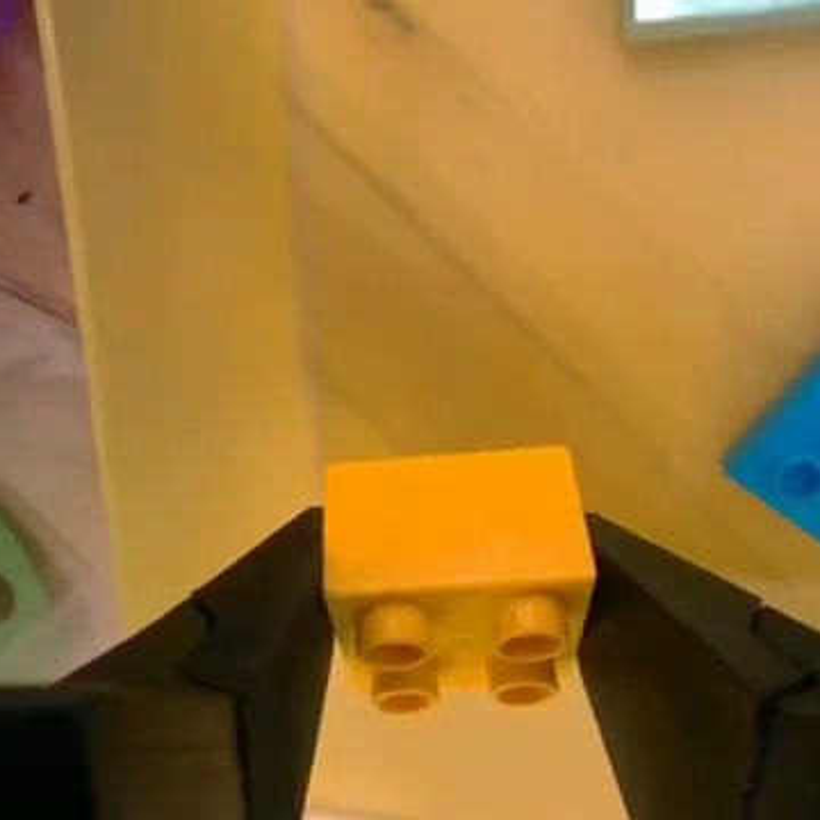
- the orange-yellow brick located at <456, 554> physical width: 3.0 cm
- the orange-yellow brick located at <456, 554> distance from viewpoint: 8.6 cm
